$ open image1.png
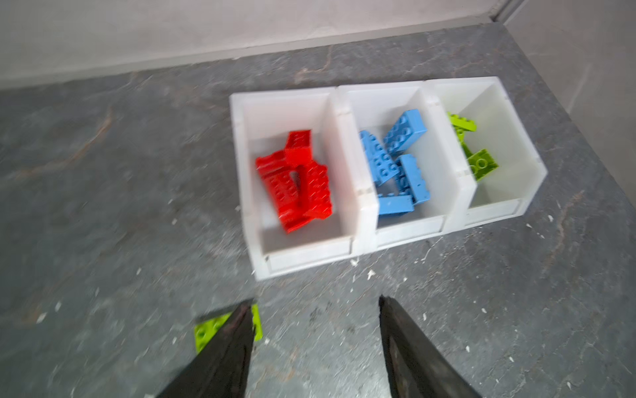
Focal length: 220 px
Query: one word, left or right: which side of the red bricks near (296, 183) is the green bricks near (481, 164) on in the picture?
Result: right
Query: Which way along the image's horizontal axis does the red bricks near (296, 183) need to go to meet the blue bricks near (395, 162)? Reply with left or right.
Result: right
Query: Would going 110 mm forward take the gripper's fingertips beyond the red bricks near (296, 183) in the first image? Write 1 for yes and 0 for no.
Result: 0
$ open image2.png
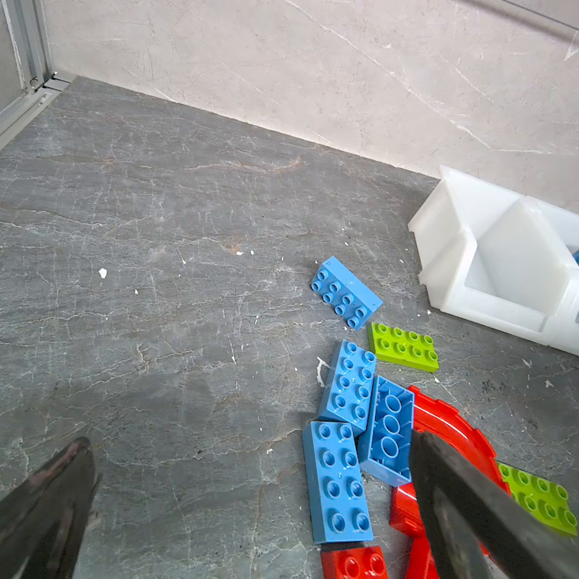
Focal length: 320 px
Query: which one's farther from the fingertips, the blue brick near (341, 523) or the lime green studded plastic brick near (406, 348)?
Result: lime green studded plastic brick
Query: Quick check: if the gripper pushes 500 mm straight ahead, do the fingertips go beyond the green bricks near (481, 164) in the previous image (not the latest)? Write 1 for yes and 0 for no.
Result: 1
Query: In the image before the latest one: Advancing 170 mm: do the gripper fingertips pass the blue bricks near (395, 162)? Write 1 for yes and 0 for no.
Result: 0
